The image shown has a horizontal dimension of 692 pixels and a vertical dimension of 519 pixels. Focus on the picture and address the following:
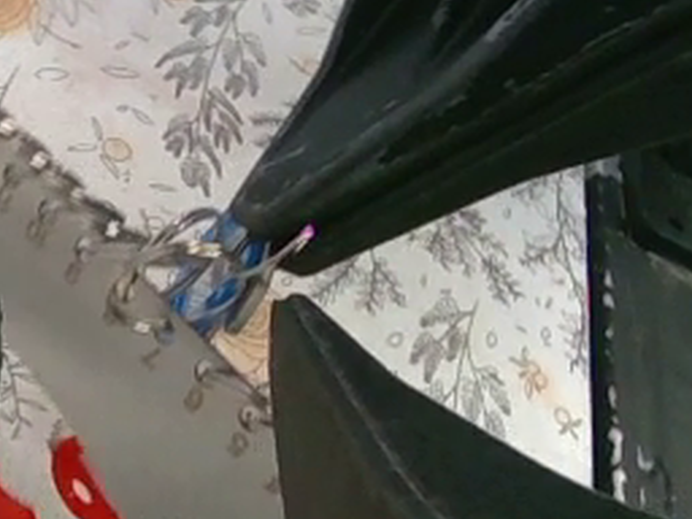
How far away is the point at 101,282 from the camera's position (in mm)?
170

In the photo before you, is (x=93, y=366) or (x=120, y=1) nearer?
(x=93, y=366)

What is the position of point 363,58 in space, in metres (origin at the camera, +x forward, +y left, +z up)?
(0.168, -0.002, 0.032)

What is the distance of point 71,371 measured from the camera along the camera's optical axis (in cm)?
17.8

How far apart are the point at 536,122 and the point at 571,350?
0.223 m

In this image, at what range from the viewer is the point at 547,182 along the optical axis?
41.1 cm

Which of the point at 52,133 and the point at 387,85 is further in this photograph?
the point at 52,133

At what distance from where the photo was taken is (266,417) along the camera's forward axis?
0.166 meters

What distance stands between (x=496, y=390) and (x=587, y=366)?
0.043m

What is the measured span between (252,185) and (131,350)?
3.4cm

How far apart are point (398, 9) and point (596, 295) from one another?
23.2cm

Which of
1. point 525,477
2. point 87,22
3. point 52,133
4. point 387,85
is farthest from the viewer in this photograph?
point 87,22

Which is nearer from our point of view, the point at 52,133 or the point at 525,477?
the point at 525,477

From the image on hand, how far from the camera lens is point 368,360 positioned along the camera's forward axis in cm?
11.9

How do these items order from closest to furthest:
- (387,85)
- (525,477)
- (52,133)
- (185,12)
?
(525,477) < (387,85) < (52,133) < (185,12)

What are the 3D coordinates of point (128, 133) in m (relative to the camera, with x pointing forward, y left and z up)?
(0.320, 0.068, 0.039)

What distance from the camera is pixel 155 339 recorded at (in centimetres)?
16.8

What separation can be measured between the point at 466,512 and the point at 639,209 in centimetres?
35.1

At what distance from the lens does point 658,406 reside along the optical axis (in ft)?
1.186

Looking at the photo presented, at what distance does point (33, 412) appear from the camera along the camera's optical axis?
0.250m

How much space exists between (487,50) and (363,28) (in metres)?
0.034

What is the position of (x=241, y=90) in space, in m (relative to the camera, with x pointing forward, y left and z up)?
(0.358, 0.036, 0.058)

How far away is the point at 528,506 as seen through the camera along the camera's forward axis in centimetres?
8.1
